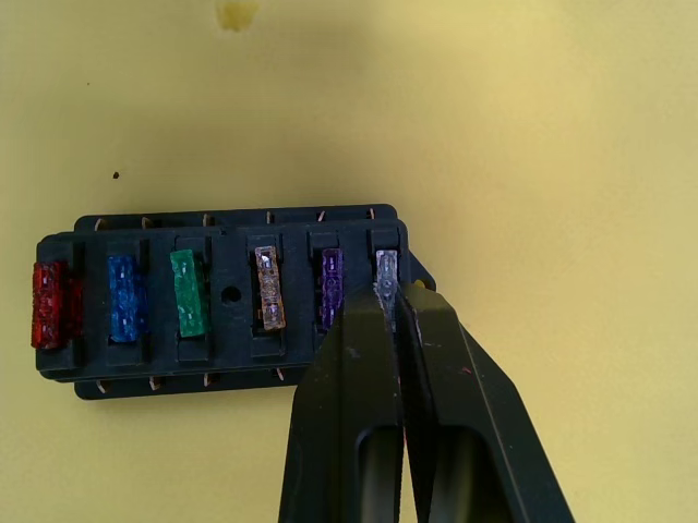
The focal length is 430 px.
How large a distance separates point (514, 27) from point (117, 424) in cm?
17.6

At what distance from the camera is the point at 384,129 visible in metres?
0.137

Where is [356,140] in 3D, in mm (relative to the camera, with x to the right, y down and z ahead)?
(1, -39, 135)

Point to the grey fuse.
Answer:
[384,274]

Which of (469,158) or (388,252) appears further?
(469,158)

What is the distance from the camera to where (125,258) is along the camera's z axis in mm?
99

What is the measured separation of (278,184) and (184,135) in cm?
3.2

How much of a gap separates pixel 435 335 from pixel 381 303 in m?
0.025

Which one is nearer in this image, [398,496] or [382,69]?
[398,496]

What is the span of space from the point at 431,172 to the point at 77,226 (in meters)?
0.103

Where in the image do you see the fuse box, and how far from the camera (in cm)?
(218, 300), 10.3 cm

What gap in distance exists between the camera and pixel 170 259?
0.318 feet

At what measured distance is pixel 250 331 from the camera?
103 mm

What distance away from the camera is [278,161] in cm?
13.2

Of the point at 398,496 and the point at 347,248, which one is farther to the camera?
the point at 347,248

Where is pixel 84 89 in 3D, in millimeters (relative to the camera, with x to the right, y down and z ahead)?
(-81, -52, 127)

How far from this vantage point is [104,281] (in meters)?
0.102

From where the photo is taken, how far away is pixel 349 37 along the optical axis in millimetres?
139

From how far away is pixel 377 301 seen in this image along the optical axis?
0.094 m
